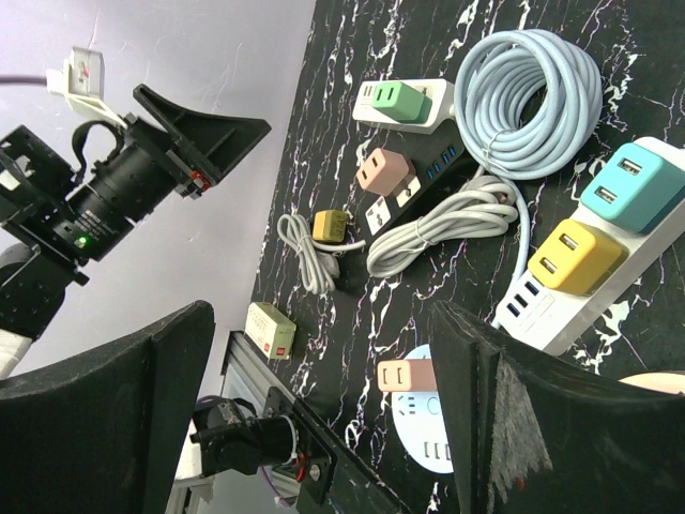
### Looking at this photo's reflection in a mirror, which side of the picture is the white power strip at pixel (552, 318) on, left or right?
left

### Taking the gripper as zero, is the white power strip's sideways error toward the camera's left or right?
right

